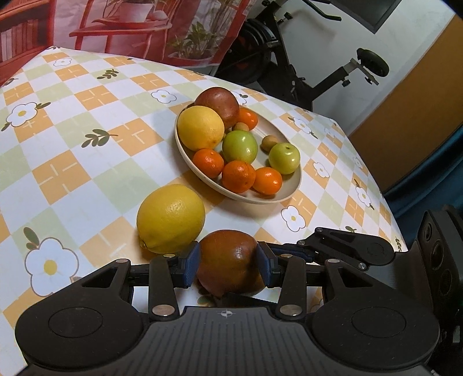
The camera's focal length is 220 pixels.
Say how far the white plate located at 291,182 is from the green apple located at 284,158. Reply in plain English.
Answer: The Euclidean distance from the white plate located at 291,182 to the green apple located at 284,158 measures 3.7 cm.
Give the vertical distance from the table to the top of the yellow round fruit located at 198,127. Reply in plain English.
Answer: Measured up from the table, the highest point of the yellow round fruit located at 198,127 is at 5.5 cm.
